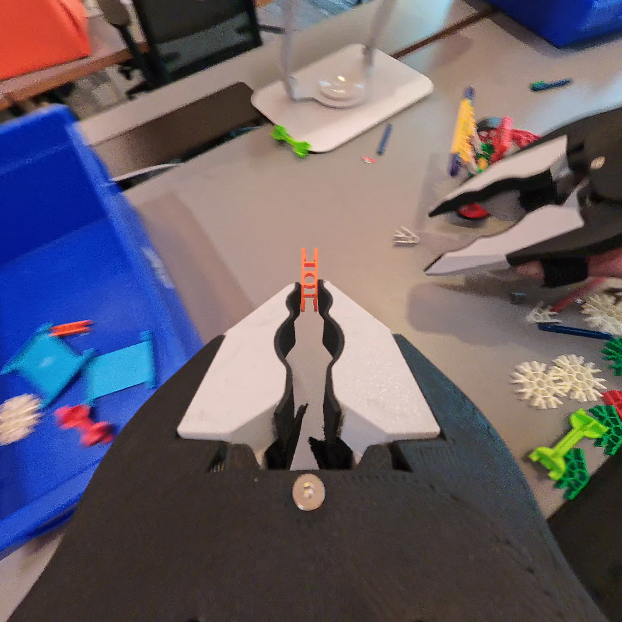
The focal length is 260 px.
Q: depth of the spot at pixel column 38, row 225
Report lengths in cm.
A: 28.0 cm
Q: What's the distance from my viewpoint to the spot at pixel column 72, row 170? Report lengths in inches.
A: 10.3 in
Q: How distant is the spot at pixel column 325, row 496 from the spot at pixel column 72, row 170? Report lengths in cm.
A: 36.7 cm
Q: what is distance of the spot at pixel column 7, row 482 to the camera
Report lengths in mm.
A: 207 mm
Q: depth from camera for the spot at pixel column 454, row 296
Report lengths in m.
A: 0.253 m
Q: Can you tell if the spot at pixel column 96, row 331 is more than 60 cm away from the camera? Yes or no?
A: no
